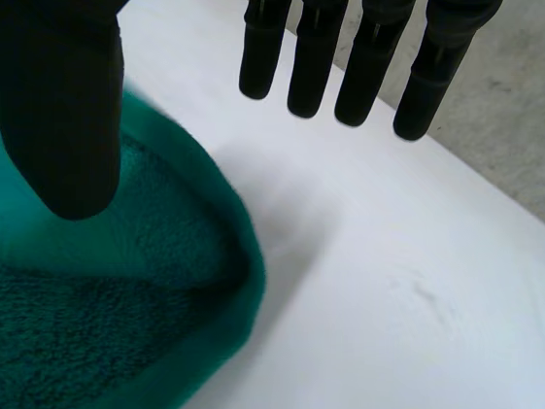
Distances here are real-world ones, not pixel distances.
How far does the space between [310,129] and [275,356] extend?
0.25m

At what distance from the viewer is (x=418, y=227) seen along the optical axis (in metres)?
0.34

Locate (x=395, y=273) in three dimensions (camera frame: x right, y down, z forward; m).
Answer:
(0.085, 0.047, 0.268)

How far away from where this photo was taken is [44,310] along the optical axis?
5.22 inches

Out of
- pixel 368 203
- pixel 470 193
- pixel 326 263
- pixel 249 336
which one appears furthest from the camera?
pixel 470 193

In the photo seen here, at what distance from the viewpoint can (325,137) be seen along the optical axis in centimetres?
37.8

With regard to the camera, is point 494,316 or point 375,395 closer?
point 375,395

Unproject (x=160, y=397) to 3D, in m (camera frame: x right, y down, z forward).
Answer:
(-0.040, 0.069, 0.136)

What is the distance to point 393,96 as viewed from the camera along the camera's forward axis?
1.934 feet

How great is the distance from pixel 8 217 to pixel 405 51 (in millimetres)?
558

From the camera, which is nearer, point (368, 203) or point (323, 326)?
point (323, 326)

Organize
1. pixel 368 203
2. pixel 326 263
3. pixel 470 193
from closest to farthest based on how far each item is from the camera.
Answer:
pixel 326 263 → pixel 368 203 → pixel 470 193

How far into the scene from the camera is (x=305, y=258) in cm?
23.1

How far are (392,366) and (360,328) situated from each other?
0.02 meters

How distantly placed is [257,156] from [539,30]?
44.4 centimetres

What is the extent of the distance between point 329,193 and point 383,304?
9.7cm

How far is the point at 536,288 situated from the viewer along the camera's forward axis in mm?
380

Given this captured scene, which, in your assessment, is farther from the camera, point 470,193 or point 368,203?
point 470,193

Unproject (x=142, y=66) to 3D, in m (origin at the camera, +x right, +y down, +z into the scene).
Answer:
(-0.103, -0.110, 0.298)

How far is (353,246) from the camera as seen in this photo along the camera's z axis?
0.27 m

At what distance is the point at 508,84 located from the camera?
52.8 cm

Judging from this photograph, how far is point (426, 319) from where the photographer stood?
0.25m

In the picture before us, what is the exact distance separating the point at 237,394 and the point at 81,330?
2.54 inches
